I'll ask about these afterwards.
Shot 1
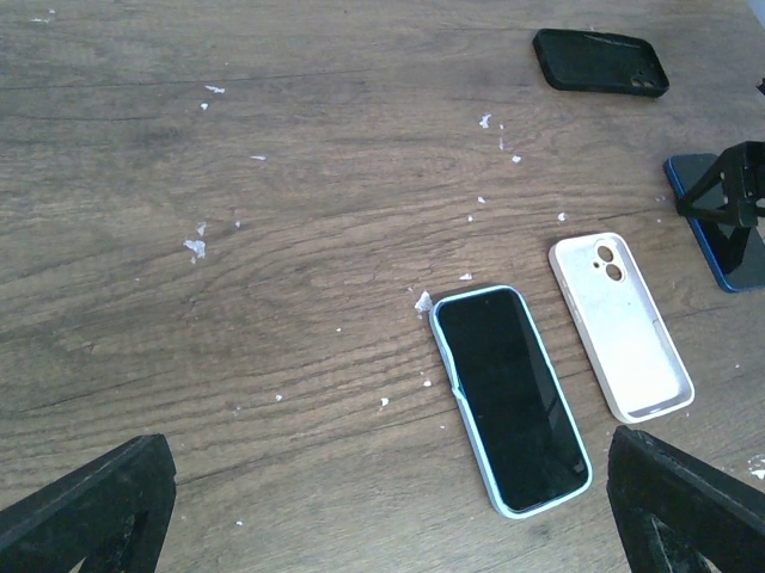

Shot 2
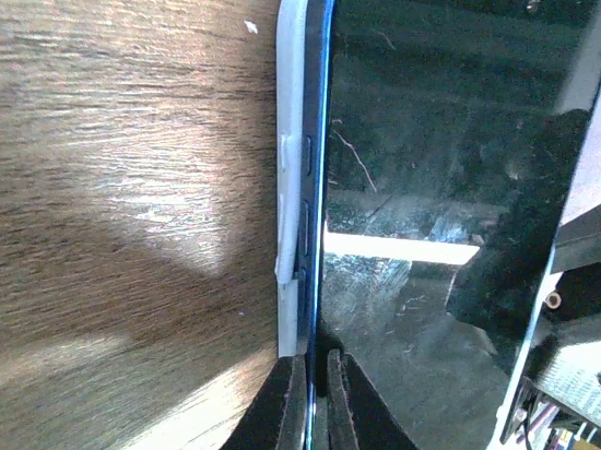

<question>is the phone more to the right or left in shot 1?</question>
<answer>right</answer>
